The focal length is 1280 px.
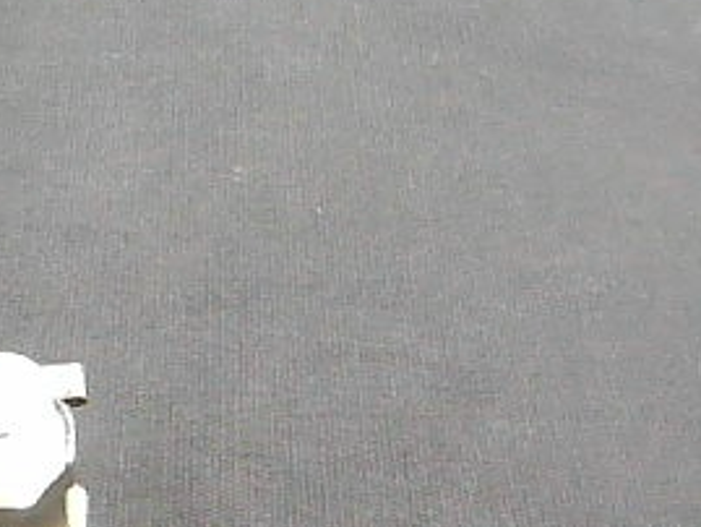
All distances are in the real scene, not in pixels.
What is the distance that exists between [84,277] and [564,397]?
0.183 m

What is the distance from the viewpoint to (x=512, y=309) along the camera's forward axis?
495 millimetres

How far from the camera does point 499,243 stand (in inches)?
20.31

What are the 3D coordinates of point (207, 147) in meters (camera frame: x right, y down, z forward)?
(-0.060, -0.049, 0.535)

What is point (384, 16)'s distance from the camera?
60.0 centimetres

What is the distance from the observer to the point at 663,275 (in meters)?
0.512

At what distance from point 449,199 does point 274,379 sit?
11.6 centimetres

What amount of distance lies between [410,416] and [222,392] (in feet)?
0.219

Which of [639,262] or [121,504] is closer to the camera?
[121,504]

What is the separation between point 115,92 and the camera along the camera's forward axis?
55.1cm

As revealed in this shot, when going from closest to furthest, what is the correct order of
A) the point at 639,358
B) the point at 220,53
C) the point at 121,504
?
the point at 121,504 < the point at 639,358 < the point at 220,53

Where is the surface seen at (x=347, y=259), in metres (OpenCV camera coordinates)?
(-0.001, -0.001, 0.503)

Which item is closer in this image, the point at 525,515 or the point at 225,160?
the point at 525,515

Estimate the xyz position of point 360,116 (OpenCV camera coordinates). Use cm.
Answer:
(0.5, -6.4, 55.7)

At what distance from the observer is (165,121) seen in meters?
0.543

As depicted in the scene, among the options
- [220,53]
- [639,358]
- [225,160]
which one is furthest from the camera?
[220,53]

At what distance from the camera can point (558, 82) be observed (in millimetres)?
581

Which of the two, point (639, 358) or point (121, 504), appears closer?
point (121, 504)

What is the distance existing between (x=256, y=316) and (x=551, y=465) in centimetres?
11.8

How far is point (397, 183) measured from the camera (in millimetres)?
531

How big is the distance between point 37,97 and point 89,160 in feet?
0.149

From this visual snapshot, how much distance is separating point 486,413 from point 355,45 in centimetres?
20.1

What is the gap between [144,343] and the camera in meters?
0.468
